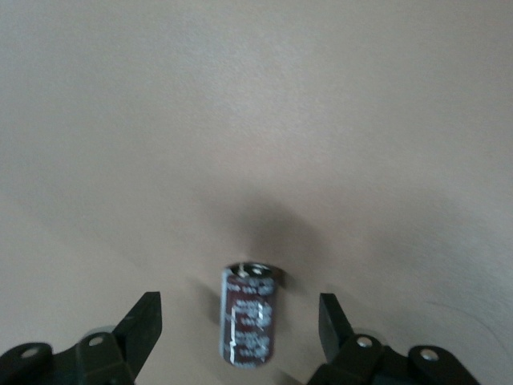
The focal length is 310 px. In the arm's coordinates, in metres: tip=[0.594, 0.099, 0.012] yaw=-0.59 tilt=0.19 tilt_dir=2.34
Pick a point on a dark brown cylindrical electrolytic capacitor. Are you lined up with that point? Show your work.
Dark brown cylindrical electrolytic capacitor: pixel (250, 284)
Going straight down, the gripper lands at: (239, 313)
Offset right in the picture: about 0.009 m
Offset up in the picture: about 0.019 m
Picture right, in the arm's axes = (cos(yaw), sin(yaw)) = (cos(-0.59), sin(-0.59)) = (0.831, -0.556)
Picture up, in the arm's axes = (-sin(yaw), cos(yaw)) = (0.556, 0.831)
Move = offset right * picture right + offset up * picture up = 0.009 * (0.831, -0.556) + 0.019 * (0.556, 0.831) = (0.018, 0.011) m
Target = tip + move = (0.594, 0.099) + (0.018, 0.011) = (0.612, 0.110) m
Length of the move = sqrt(0.018^2 + 0.011^2) = 0.021 m
Lined up (within 0.02 m)? 0.021 >= 0.02, so no
